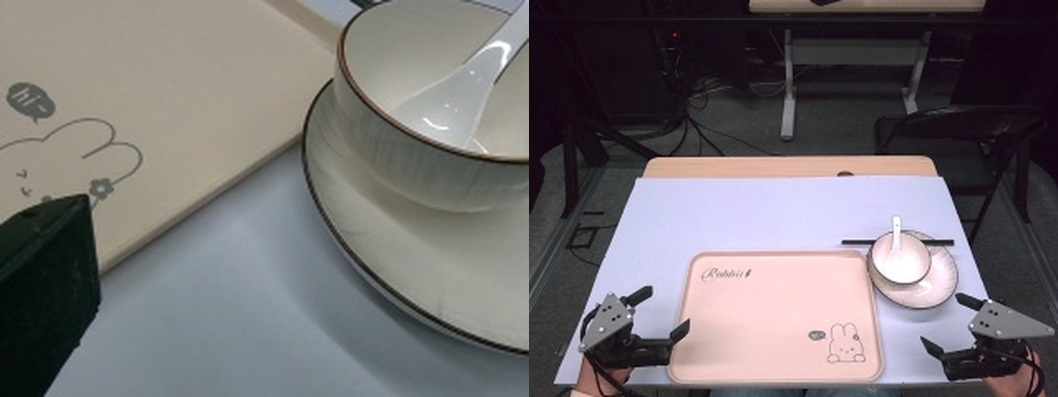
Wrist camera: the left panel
Estimate depth: the plate at (x=489, y=275). Measure in centimetres.
The camera sees the plate at (x=489, y=275) at a depth of 21.7cm.
Estimate the camera's range to the surface at (x=318, y=362). Measure in centimetres.
In this image, the depth of the surface at (x=318, y=362) is roughly 19.0cm.
Estimate the real-world distance between the plate at (x=489, y=275) and the surface at (x=318, y=362). Measure in centimetres.
Between the plate at (x=489, y=275) and the surface at (x=318, y=362), the distance is 9.1cm.
Which is more close to camera, the surface at (x=427, y=152) or the surface at (x=476, y=119)?
Between the surface at (x=427, y=152) and the surface at (x=476, y=119), the one closer to the camera is the surface at (x=427, y=152).
Please determine how far apart the surface at (x=52, y=134) and the surface at (x=427, y=152) are. Measure in centimetres.
distance from the surface at (x=52, y=134) to the surface at (x=427, y=152) is roughly 17.9cm
For this image, determine the depth of the surface at (x=110, y=92). Measure in centimetres.
The surface at (x=110, y=92) sits 26.8cm from the camera.
For this image, is the surface at (x=465, y=36) less than 40cm away from the camera? (yes/no)
yes
Estimate how far from the lens the surface at (x=30, y=199) is. Measure in centimetres.
In this image, the depth of the surface at (x=30, y=199) is roughly 21.9cm.
